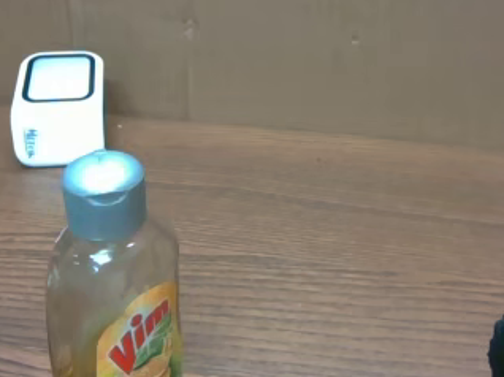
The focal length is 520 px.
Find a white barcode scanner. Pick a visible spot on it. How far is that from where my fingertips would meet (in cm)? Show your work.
Where the fingertips would meet: at (244, 335), depth ≈ 9.5 cm
White barcode scanner: at (57, 133), depth ≈ 51.4 cm
Forward = object depth − fingertip depth = 51.4 − 9.5 = 41.9 cm
Right of the fingertips ≈ -18.8 cm
Down from the fingertips ≈ -4.8 cm
Straight-line distance = √(forward² + right² + down²) = √(41.9² + (-18.8)² + (-4.8)²) = 46.2 cm
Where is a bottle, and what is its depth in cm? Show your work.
Position in the image: (111, 282)
Edges: (47, 296), (176, 290)
Apparent size = √((176 − 47)² + (296 − 290)²) = 129 px
Real size ≈ 5.3 cm
Distance = focal length × real size / apparent size = 520 × 5.3 / 129 = 21.4 cm
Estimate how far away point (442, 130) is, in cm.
60.6
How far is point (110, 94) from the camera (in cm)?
66.0
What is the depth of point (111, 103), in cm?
66.6
